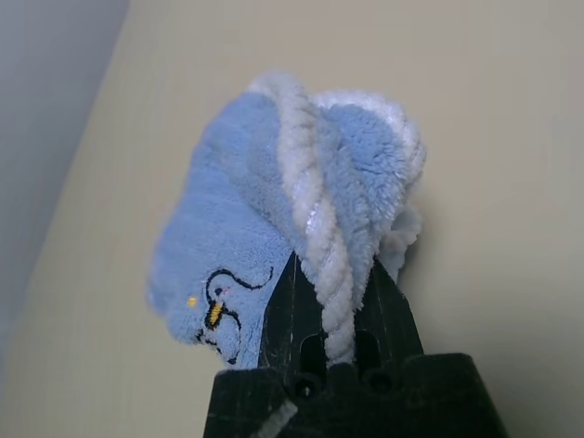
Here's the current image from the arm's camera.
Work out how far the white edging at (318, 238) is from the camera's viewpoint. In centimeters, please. about 8.4 centimeters
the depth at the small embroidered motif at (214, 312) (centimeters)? about 11.2 centimeters
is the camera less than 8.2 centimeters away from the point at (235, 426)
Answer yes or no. yes
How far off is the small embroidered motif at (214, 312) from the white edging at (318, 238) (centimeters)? about 4.8 centimeters
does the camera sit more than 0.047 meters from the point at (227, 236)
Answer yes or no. yes
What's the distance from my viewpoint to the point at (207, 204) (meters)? about 0.118 meters
